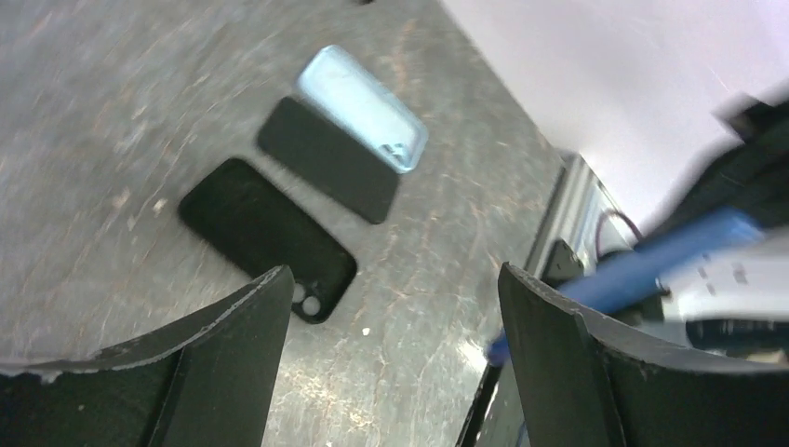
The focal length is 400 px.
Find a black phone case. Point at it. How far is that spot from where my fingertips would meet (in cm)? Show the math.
Where the fingertips would meet: pixel (396, 274), depth ≈ 14.9 cm
Black phone case: pixel (236, 209), depth ≈ 33.6 cm
Forward = object depth − fingertip depth = 33.6 − 14.9 = 18.7 cm
Right of the fingertips ≈ -13.6 cm
Down from the fingertips ≈ -3.1 cm
Straight-line distance = √(forward² + right² + down²) = √(18.7² + (-13.6)² + (-3.1)²) = 23.3 cm
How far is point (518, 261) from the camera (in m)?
0.54
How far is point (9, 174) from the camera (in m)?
0.26
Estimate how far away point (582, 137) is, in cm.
70.2
